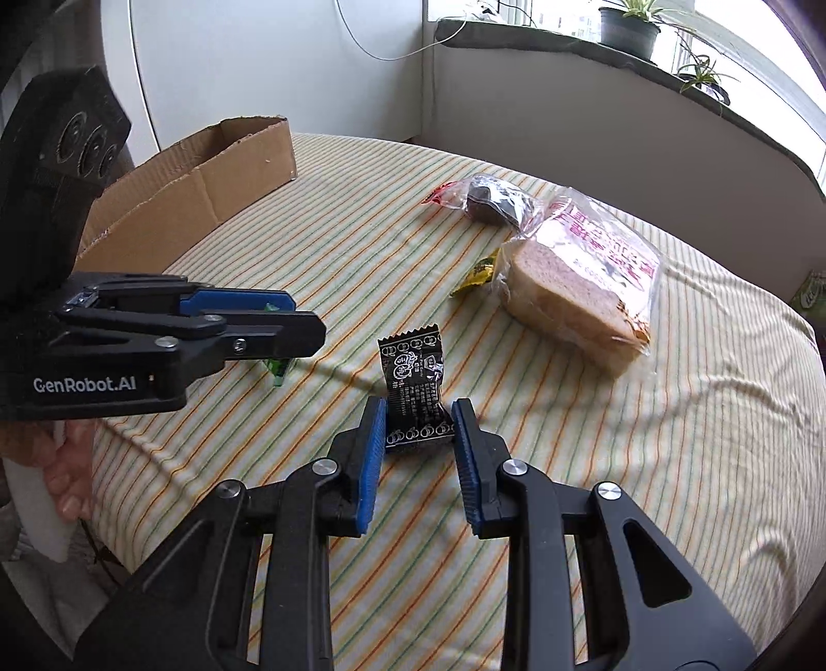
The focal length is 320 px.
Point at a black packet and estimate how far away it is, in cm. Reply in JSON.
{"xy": [411, 357], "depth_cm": 12.4}
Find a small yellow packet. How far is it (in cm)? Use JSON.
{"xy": [480, 273], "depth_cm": 16.0}
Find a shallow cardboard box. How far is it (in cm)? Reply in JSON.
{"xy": [164, 206], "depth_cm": 16.6}
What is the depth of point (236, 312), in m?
0.093
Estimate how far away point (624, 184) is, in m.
0.513
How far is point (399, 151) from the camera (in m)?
0.302
